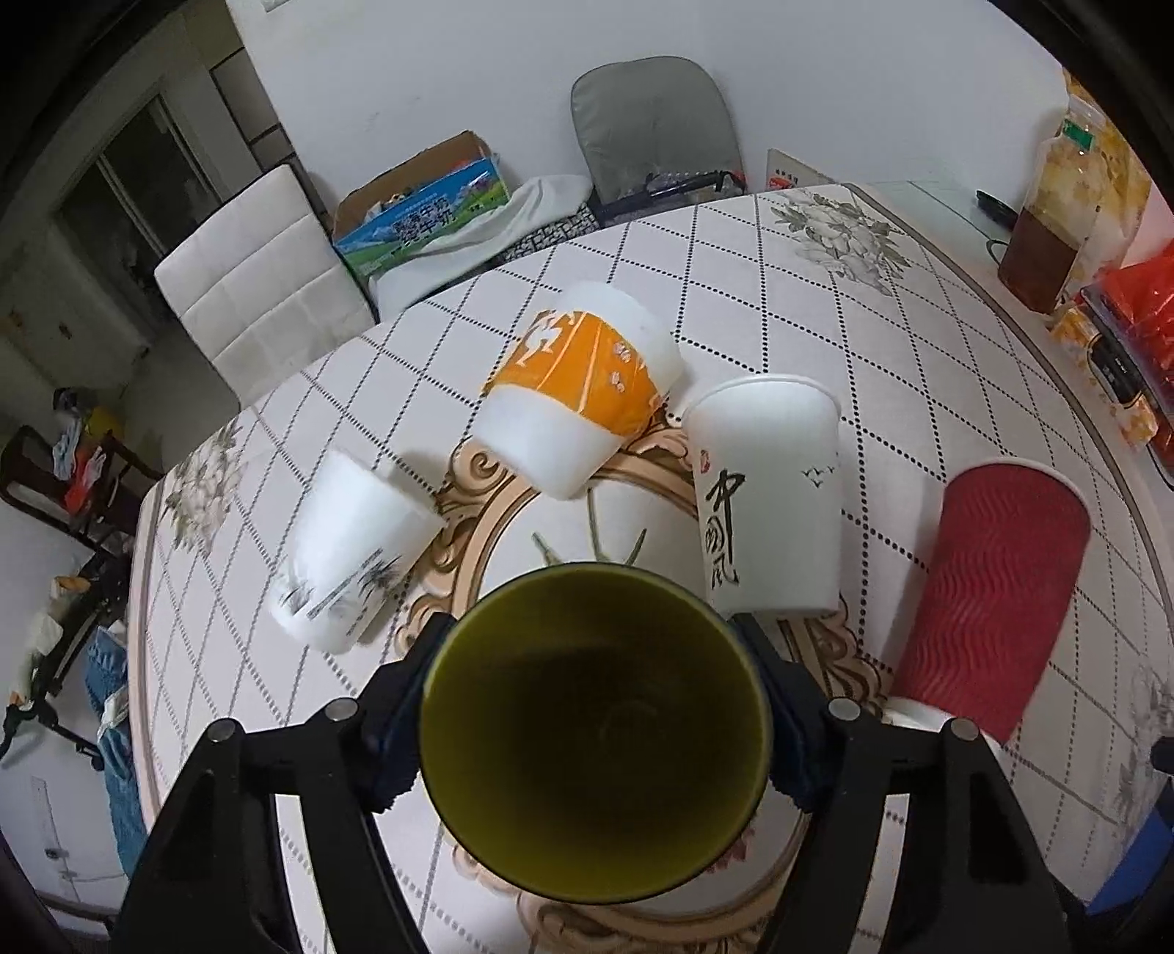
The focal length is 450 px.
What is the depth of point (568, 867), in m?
0.07
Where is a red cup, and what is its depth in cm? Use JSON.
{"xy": [960, 671], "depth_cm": 11.0}
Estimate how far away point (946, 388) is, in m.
0.22
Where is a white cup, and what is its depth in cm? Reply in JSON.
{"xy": [764, 435], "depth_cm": 15.7}
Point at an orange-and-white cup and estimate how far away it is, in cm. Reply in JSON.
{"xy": [596, 362], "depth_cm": 18.1}
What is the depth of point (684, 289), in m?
0.29
